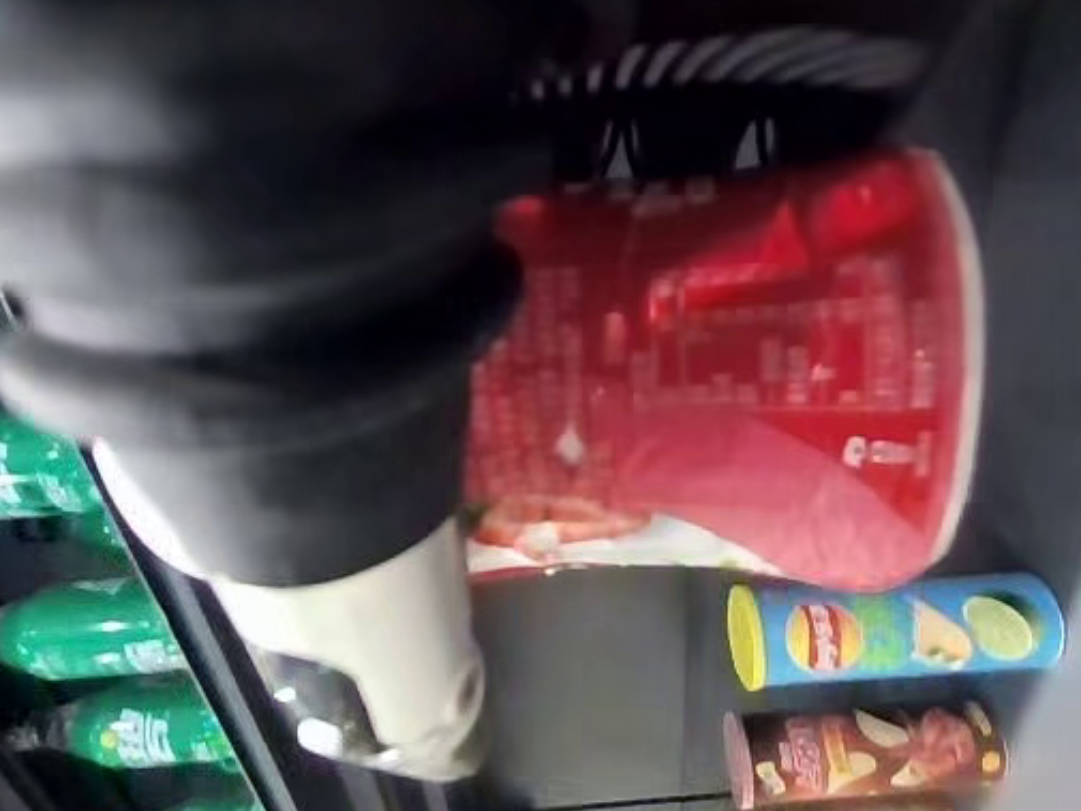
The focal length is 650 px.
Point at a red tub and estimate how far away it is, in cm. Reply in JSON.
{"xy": [752, 356], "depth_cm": 7.8}
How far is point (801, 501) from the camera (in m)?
0.083
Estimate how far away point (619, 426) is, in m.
0.084
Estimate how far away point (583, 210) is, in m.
0.082
